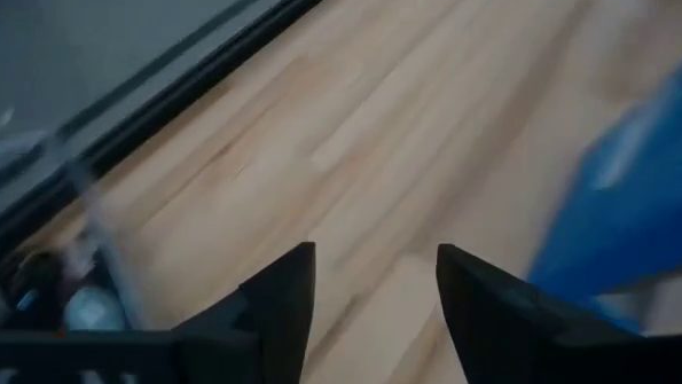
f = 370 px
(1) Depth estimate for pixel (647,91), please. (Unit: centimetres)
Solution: 39.0
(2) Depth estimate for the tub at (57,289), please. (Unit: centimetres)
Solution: 27.7
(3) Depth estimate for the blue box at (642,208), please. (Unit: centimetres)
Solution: 19.1
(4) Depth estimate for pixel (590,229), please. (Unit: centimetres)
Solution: 23.5
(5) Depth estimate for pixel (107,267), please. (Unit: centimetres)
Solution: 29.2
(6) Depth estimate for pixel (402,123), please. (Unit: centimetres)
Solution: 36.6
